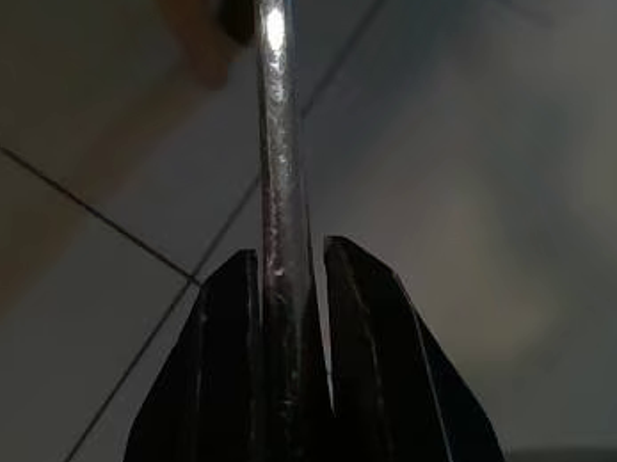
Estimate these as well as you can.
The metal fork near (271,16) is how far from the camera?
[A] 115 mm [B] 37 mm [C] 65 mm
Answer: A
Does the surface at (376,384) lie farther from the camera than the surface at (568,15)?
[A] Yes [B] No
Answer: B
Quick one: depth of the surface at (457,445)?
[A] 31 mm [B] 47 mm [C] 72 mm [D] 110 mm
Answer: C
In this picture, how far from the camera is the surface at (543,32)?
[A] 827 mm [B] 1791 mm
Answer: A
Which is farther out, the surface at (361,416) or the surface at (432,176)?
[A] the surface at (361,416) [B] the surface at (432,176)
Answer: B
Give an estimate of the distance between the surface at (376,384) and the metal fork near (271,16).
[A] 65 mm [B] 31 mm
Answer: A
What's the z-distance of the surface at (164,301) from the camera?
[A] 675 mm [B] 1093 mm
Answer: A
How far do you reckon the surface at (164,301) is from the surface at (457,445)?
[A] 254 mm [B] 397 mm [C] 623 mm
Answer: C
